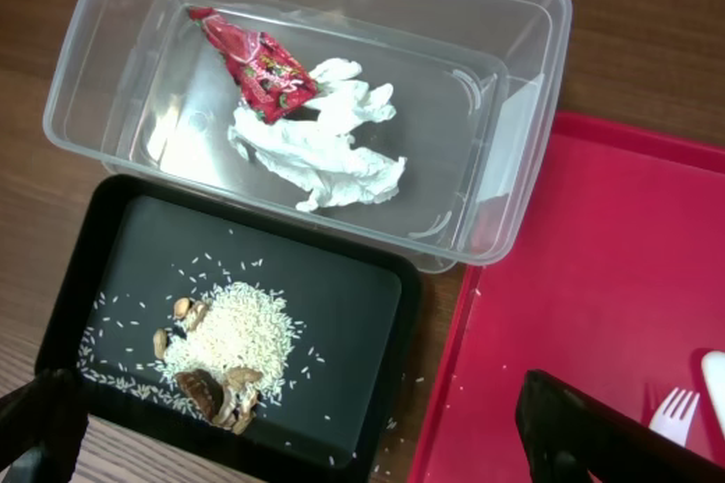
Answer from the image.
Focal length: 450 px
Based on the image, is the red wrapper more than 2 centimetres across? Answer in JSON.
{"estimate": true}

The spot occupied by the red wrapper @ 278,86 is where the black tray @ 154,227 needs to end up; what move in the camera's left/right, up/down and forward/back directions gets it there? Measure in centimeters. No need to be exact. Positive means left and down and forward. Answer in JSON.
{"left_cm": -11, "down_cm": -11, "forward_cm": -3}

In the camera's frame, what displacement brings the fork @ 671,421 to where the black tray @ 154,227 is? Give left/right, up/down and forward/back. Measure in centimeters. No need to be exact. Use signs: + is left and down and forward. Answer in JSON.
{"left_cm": 40, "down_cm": -14, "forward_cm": 6}

